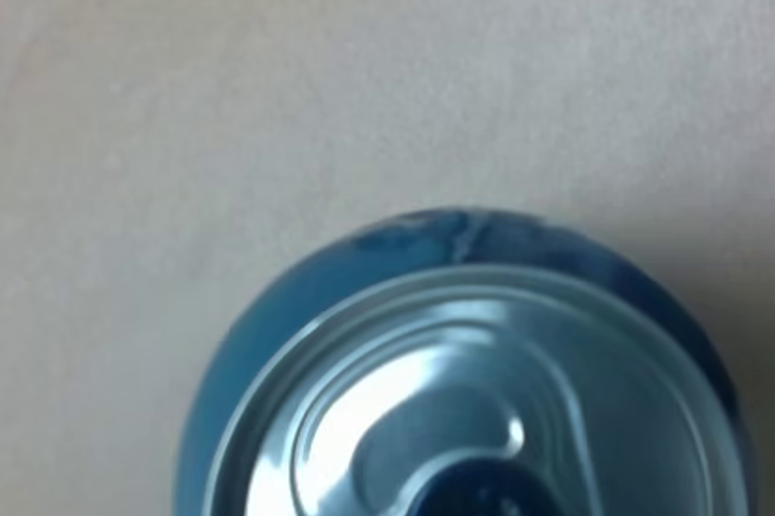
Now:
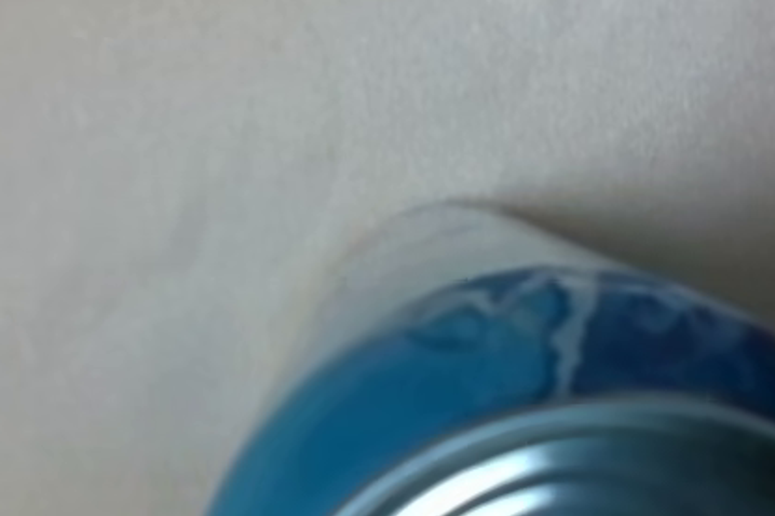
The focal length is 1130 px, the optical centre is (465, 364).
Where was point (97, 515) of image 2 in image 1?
[108, 502]
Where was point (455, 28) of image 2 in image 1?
[433, 89]
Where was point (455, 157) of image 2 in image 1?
[431, 197]
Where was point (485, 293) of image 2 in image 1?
[407, 216]
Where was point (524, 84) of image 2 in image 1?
[492, 137]
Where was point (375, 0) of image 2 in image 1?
[366, 64]
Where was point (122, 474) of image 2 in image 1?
[131, 466]
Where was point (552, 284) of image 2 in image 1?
[456, 211]
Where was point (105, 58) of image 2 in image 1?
[135, 107]
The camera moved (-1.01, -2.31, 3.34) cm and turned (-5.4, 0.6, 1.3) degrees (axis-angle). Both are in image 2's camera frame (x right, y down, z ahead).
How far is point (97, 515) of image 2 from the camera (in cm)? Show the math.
Same point in image 1: (108, 502)
Lens distortion: small
Corrected for the turn = (108, 502) rotated by (5.4, -0.6, -1.3) degrees = (100, 403)
Disparity in y = 403 - 515 = -112 px
Pixels from centre = 403 - 364 = 39 px
Depth = (focal length × move down - pixels from centre × move ahead) / disparity = (1130 × (-2.31) - 39 × 3.34) / (-112) = (-2610.3 - 130.26) / (-112) = -2740.56 / (-112) = 24.5 cm
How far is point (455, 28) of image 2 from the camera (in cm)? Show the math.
Same point in image 1: (433, 89)
Lens distortion: small
Corrected for the turn = (433, 89) rotated by (5.4, -0.6, -1.3) degrees = (412, -26)
Disparity in y = -26 - 28 = -54 px
Pixels from centre = -26 - 364 = -390 px
Depth = (focal length × move down - pixels from centre × move ahead) / disparity = (1130 × (-2.31) - (-390) × 3.34) / (-54) = (-2610.3 - (-1302.6)) / (-54) = -1307.7 / (-54) = 24.2 cm
